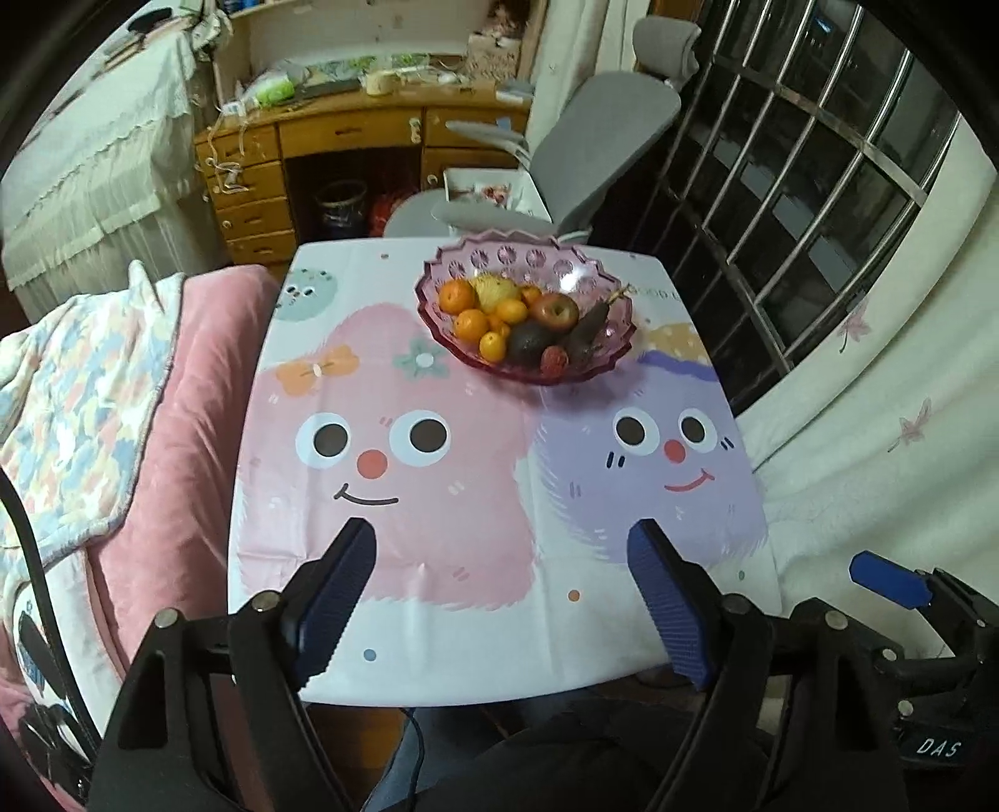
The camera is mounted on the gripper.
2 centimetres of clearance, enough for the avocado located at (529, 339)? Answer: no
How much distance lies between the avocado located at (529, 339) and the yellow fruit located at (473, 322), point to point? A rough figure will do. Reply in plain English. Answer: Straight line: 7 centimetres.
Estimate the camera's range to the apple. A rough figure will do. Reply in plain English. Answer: The camera is 47 centimetres from the apple.
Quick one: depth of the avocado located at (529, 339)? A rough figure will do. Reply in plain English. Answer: I'd estimate 41 centimetres.
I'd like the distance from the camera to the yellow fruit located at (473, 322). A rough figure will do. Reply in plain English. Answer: It's 43 centimetres away.
